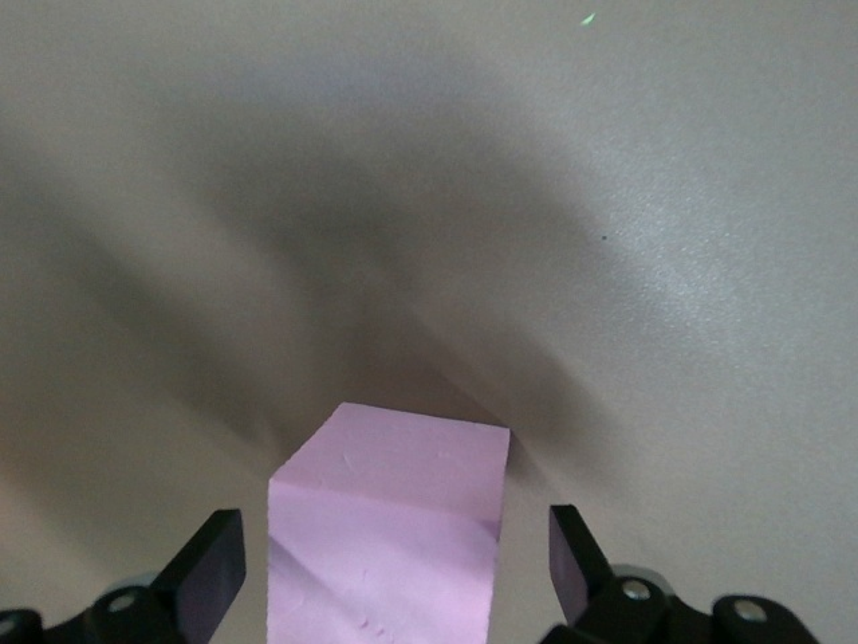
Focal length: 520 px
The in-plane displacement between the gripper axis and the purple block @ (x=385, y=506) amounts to 0.1 cm left and 1.9 cm up.
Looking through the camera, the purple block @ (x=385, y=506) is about 12.7 cm away.
